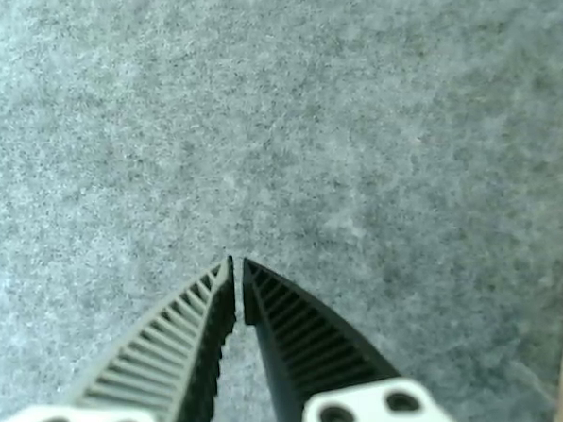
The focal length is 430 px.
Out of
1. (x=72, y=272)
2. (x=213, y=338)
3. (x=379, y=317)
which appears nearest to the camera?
(x=213, y=338)

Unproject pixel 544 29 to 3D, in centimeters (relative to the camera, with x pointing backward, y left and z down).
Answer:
(-15.9, -9.7, -6.7)

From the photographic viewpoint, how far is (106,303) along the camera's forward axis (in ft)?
0.563

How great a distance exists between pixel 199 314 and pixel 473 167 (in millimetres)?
111

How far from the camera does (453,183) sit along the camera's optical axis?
0.156 m

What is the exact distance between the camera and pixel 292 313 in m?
0.105

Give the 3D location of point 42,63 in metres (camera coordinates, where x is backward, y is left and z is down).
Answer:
(-0.193, 0.108, -0.066)

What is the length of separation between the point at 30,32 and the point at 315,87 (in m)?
0.136

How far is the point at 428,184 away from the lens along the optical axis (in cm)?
15.7

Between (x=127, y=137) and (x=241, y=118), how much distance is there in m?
0.049

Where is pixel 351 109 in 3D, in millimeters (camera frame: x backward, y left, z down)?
(-166, -27, -39)

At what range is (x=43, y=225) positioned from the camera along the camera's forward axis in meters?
0.182

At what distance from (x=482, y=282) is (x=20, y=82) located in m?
0.211

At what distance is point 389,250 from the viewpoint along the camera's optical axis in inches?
6.14

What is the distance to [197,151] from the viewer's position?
174 millimetres

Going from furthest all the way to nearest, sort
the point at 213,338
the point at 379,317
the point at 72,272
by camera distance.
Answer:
the point at 72,272
the point at 379,317
the point at 213,338

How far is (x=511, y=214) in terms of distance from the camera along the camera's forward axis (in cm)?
15.1

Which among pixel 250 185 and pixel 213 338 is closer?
pixel 213 338

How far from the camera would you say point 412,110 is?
162 millimetres

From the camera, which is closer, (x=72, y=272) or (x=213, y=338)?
(x=213, y=338)

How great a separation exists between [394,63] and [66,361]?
0.175 meters

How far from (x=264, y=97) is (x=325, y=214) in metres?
0.054

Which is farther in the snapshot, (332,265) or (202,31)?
(202,31)
